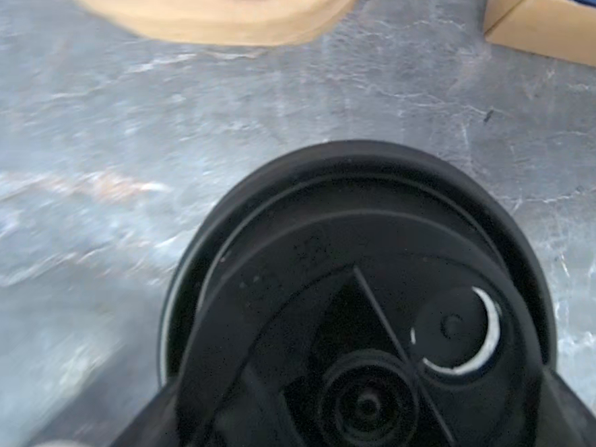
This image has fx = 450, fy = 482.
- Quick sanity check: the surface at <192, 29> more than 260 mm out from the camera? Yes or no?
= no
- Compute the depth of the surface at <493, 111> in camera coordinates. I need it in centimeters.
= 18.0
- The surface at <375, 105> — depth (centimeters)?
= 18.8
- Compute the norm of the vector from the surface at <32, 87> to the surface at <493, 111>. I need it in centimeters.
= 20.1
